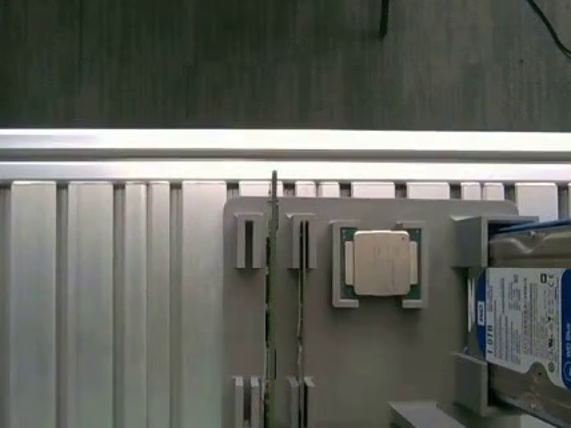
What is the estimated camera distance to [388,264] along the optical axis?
14.02 inches

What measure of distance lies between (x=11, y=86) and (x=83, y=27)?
213mm

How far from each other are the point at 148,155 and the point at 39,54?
996 millimetres

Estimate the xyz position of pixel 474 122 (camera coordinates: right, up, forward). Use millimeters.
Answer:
(446, 216, 1303)

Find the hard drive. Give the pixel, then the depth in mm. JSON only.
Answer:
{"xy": [551, 334], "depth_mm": 276}

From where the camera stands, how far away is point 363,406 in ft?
1.174

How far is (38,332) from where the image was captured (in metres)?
0.344

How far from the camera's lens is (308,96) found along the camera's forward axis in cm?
125.8

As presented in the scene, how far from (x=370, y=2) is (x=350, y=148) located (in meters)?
1.044

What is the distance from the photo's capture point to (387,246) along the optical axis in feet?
1.173

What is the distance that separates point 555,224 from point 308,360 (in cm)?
17.2

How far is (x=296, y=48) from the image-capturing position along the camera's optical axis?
127.0 centimetres

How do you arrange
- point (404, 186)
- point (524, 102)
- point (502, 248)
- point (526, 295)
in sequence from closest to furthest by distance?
1. point (526, 295)
2. point (502, 248)
3. point (404, 186)
4. point (524, 102)

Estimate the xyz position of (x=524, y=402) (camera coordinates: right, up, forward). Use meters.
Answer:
(0.134, -0.106, 0.296)

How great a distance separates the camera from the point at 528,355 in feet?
0.964

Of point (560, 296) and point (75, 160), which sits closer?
point (560, 296)

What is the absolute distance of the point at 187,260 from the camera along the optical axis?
360mm

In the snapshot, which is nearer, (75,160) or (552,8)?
(75,160)
